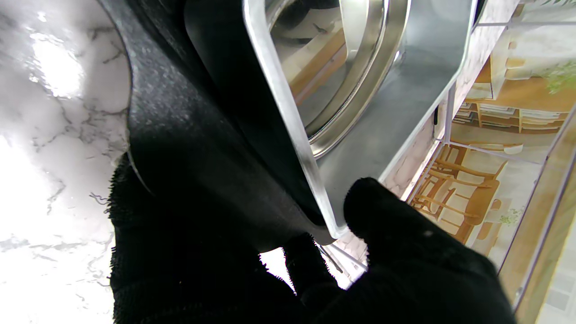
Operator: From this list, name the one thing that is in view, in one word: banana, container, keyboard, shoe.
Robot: container
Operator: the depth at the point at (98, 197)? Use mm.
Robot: 122
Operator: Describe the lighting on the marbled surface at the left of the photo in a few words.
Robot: bright, with glare
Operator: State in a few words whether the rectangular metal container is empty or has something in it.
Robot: has something in it
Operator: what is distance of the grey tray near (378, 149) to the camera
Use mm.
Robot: 194
